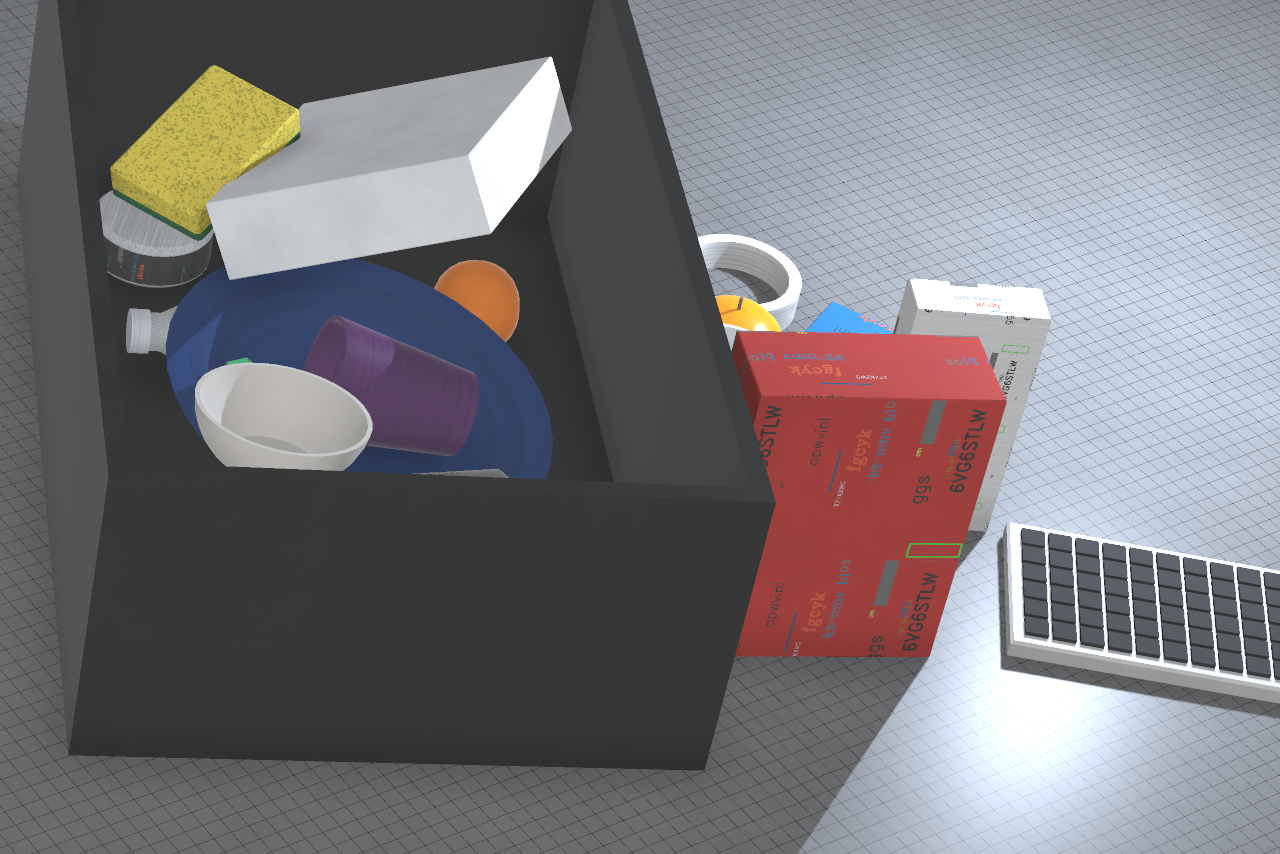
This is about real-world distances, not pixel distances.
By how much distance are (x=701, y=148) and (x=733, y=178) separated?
0.042 meters

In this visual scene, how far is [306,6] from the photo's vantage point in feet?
9.699

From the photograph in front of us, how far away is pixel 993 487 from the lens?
2888 millimetres

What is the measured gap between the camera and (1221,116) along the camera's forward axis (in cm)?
340.3

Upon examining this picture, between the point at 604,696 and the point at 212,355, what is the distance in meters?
0.356

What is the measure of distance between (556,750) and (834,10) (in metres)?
0.976

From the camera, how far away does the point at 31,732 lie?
2.576 metres

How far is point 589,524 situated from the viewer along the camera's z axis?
251.9 cm

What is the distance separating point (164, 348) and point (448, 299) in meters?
0.194

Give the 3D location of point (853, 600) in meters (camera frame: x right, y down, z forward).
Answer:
(0.139, 0.113, 2.747)

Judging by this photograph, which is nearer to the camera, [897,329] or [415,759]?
[415,759]

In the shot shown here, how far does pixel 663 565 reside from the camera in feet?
8.364

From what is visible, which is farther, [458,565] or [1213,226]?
[1213,226]

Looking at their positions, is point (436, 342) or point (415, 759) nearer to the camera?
point (415, 759)

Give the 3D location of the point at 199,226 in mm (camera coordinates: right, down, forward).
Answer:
(-290, -132, 2781)

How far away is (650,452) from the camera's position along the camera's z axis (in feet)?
9.120

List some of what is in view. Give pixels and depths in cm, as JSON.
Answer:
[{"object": "box", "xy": [863, 485], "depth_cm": 268.4}, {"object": "bowl", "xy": [279, 418], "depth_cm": 265.1}]

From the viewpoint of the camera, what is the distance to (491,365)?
9.265 feet
